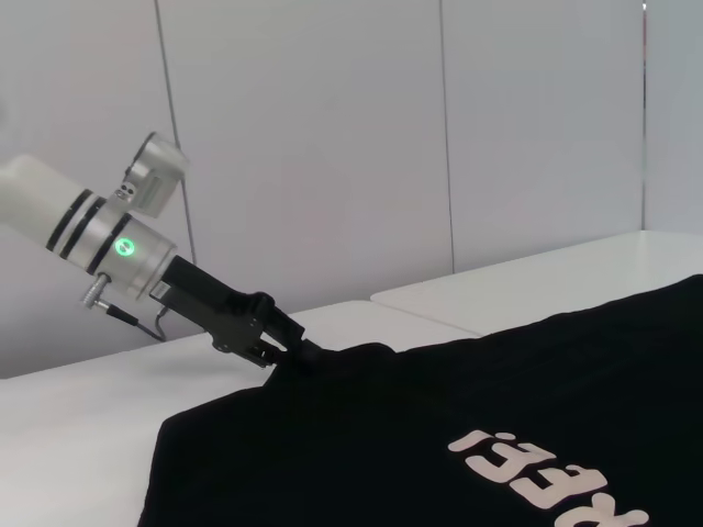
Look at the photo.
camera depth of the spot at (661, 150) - 1.11 m
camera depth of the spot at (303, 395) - 0.55 m
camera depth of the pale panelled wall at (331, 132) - 0.90 m
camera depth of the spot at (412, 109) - 0.95 m
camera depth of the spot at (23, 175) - 0.53 m
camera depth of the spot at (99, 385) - 0.65 m
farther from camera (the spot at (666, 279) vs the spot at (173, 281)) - the spot at (666, 279)
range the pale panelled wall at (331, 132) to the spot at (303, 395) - 0.45 m
